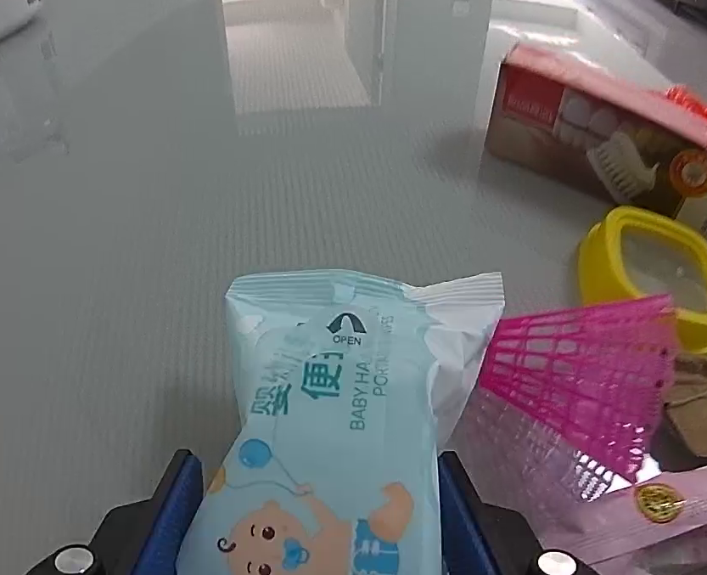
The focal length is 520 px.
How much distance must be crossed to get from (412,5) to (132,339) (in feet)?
1.314

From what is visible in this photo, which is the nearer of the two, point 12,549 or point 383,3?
point 12,549

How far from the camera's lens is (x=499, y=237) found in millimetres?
222

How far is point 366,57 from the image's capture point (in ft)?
1.119

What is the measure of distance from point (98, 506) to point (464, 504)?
0.372 feet

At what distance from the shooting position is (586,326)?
14.1cm

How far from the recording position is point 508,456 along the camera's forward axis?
14.5cm

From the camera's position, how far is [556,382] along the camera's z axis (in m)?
0.143

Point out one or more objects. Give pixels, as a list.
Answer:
- pink mesh cup [580, 374]

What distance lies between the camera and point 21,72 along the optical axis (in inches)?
13.88

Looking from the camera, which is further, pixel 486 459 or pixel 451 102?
pixel 451 102

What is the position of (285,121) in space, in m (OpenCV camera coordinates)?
(-0.036, -0.092, 0.278)

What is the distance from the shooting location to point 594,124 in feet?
0.723

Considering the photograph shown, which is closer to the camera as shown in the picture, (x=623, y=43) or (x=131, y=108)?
(x=131, y=108)

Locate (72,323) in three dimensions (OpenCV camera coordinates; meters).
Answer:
(-0.110, 0.012, 0.183)

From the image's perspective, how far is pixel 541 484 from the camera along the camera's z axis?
133 mm

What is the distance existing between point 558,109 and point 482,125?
0.063 m

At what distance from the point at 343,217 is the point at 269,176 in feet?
0.154
